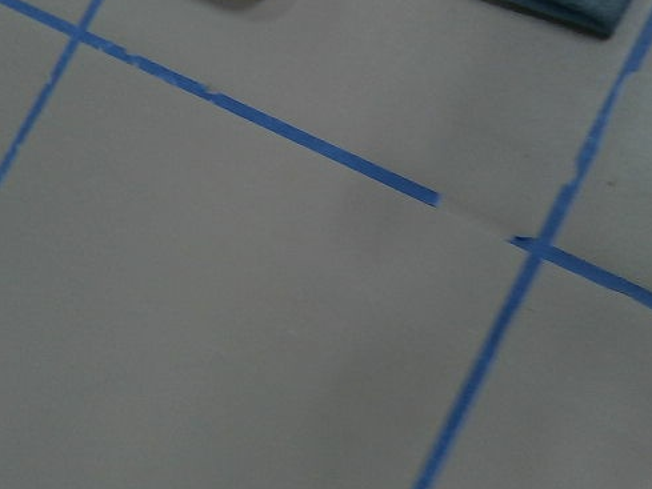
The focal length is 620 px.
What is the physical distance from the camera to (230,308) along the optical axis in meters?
0.434

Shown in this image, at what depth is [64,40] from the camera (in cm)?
50.9

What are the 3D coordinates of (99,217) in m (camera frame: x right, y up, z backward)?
(-0.172, 0.020, -0.472)

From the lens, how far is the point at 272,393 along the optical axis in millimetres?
416

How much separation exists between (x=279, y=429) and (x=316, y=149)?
0.194m

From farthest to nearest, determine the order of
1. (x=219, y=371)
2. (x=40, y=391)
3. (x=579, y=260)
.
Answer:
(x=40, y=391), (x=219, y=371), (x=579, y=260)

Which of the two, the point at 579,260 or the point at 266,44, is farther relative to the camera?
the point at 266,44

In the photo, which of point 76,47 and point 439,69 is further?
point 76,47

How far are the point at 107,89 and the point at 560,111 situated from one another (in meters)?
0.341

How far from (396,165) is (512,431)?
187 millimetres

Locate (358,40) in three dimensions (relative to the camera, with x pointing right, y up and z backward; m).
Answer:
(0.023, 0.148, -0.447)

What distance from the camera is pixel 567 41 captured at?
41.0 centimetres

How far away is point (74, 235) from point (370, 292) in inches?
9.18

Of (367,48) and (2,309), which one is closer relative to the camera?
(367,48)

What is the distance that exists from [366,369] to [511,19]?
0.259m

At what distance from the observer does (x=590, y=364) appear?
371 mm

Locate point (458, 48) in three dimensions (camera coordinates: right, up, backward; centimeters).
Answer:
(9.2, 13.7, -42.8)

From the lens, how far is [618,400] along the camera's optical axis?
36.4 centimetres

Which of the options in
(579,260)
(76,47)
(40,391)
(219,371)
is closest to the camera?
(579,260)

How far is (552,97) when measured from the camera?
1.331 ft

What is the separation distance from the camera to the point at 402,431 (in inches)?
15.40

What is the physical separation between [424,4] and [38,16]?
1.058 feet

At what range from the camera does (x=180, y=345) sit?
0.438m
